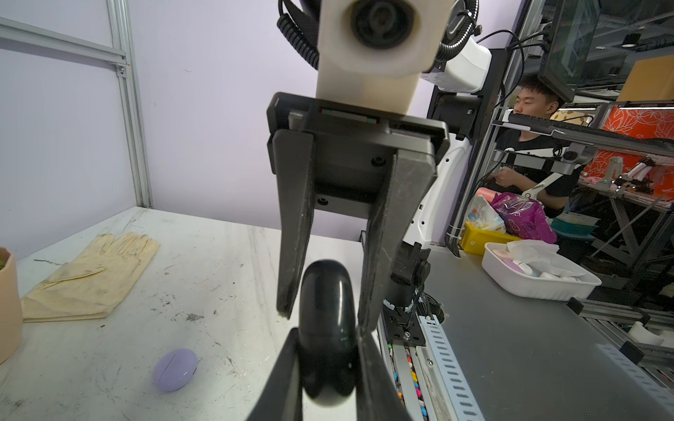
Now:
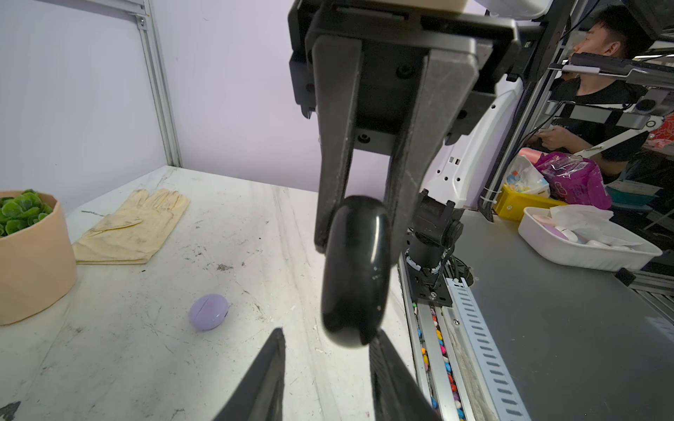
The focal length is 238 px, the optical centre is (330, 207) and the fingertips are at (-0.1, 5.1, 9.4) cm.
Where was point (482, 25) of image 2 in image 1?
[425, 126]
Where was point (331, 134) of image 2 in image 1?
[289, 211]
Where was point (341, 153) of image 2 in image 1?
[298, 227]
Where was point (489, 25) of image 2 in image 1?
[429, 126]
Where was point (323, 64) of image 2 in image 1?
[280, 155]
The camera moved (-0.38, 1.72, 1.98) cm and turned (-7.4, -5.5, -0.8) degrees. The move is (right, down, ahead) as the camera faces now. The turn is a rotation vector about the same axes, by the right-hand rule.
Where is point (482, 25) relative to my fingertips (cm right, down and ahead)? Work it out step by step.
In image 1: (425, 126)
Lens distortion: small
Without the rotation = (425, 126) rotated by (7.4, 5.5, 0.8) degrees = (460, 87)
Shift in y = 87 - 25 = 62 px
Pixels from centre = 87 - 207 = -120 px
Depth = (focal length * move down - pixels from centre * move ahead) / shift = (238 * 1.72 - (-120) * 1.98) / 62 = (409.36 - (-237.6)) / 62 = 646.96 / 62 = 10.4 cm
Right of the camera: about 6.7 cm
Down from the camera: about -7.5 cm
From the fingertips = (right, down, depth) - fingertips = (6.7, -7.5, 10.4) - (-0.1, 5.1, 9.4) = (6.8, -12.6, 1.0) cm
Between the fingers? no
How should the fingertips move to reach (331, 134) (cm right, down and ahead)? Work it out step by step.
In image 1: (289, 211)
Lens distortion: small, but non-square pixels can throw off triangulation
Depth: about 9.4 cm
Right of the camera: about 0.0 cm
Down from the camera: about -2.7 cm
From the fingertips = (right, down, depth) - fingertips = (0.0, -2.7, 9.4) - (-0.1, 5.1, 9.4) = (0.1, -7.8, 0.0) cm
Between the fingers? no
